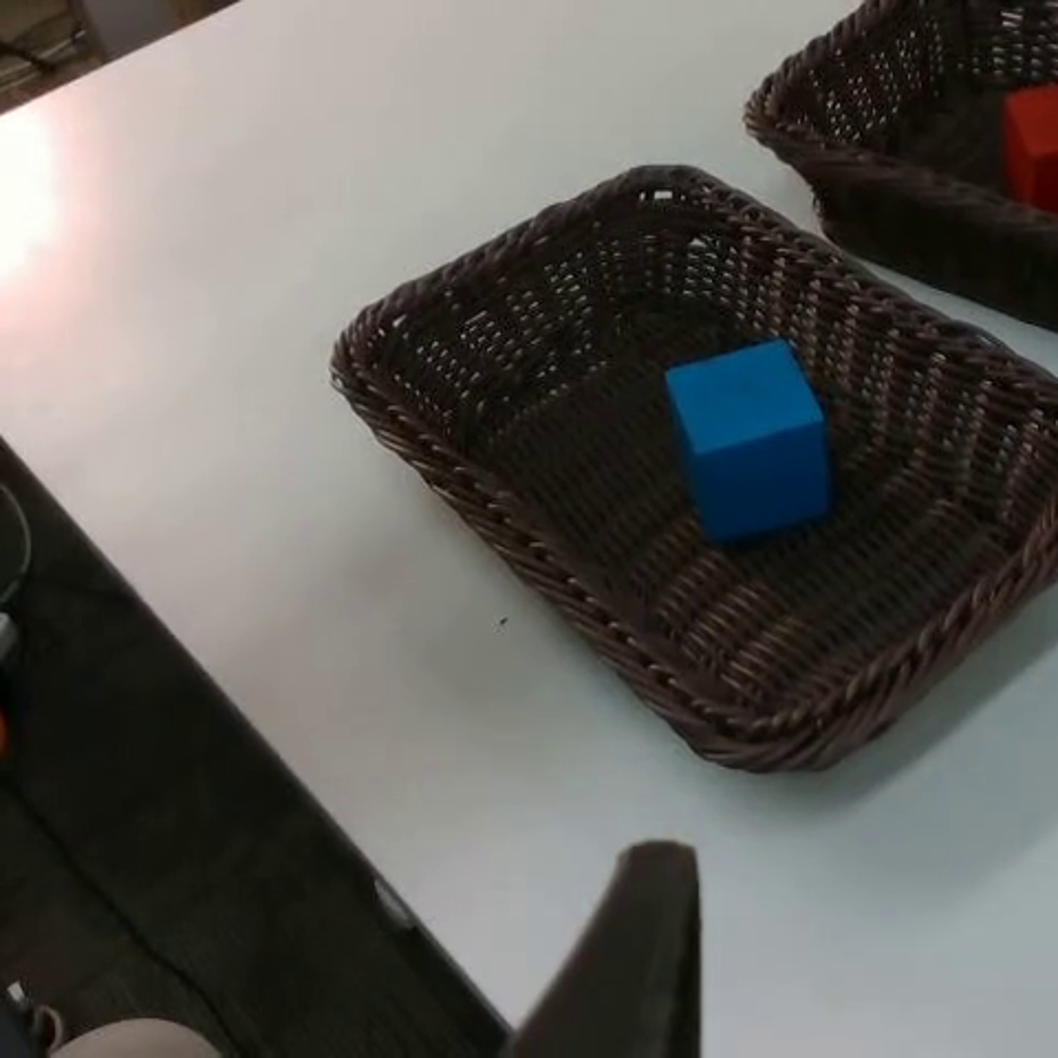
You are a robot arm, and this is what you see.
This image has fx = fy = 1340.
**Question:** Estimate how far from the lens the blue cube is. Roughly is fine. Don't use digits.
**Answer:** forty-nine centimetres

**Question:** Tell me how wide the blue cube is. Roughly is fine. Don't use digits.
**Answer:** five centimetres

